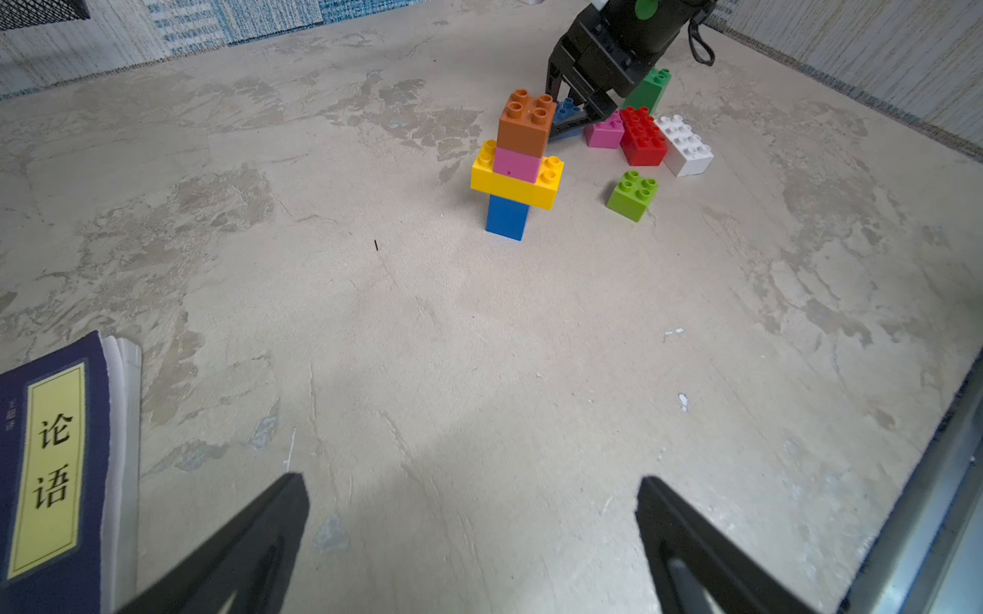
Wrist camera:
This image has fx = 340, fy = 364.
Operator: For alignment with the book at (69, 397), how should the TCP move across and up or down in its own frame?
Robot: left 8.8 inches and down 1.7 inches
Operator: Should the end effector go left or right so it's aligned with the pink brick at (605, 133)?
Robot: right
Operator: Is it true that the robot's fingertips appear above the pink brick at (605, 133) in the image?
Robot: no
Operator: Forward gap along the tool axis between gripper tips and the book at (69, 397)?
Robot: roughly 3.3 inches
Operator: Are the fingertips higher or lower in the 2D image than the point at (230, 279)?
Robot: lower
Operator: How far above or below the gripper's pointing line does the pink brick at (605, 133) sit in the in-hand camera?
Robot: up 2.7 inches
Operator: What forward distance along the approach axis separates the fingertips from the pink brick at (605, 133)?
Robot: roughly 12.4 inches
